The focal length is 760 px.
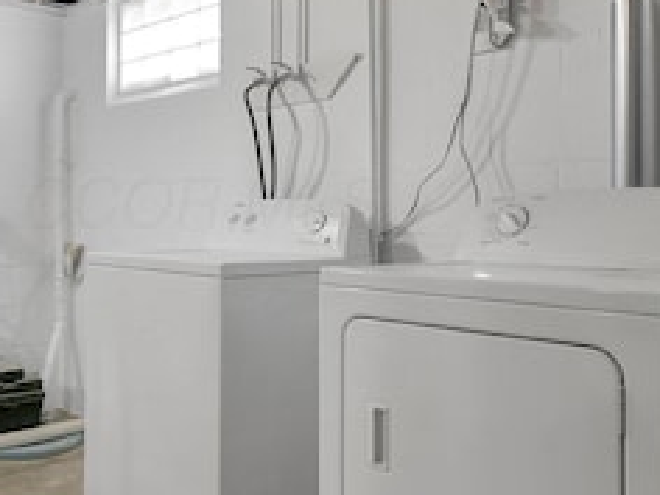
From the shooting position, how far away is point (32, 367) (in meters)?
3.79

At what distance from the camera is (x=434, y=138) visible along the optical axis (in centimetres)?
247

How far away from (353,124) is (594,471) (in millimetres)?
1560

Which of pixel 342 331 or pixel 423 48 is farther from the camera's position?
pixel 423 48

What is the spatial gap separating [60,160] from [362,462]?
2687mm

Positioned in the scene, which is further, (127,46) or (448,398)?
(127,46)

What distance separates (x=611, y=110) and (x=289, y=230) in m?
1.04

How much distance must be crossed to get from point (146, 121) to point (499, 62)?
1.72 m

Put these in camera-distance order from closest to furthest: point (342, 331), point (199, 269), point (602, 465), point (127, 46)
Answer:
point (602, 465) < point (342, 331) < point (199, 269) < point (127, 46)

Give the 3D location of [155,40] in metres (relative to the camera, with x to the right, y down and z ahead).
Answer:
(-0.83, -0.98, 3.43)

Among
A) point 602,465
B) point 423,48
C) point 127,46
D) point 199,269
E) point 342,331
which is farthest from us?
point 127,46

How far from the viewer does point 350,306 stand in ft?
5.56

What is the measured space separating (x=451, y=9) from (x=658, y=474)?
1553 millimetres

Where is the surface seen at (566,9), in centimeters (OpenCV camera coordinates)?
(63, -66, 219)

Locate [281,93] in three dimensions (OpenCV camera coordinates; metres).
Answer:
(-0.20, -0.59, 2.87)

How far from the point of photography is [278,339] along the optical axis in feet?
7.17

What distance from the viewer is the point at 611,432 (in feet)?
4.44

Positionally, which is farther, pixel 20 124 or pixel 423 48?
pixel 20 124

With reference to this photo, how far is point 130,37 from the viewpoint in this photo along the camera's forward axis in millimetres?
3546

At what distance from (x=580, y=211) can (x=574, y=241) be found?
0.08 m

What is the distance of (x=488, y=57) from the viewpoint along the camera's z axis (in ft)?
7.70

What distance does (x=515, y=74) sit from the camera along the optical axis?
229 cm

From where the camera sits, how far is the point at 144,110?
3.41 meters
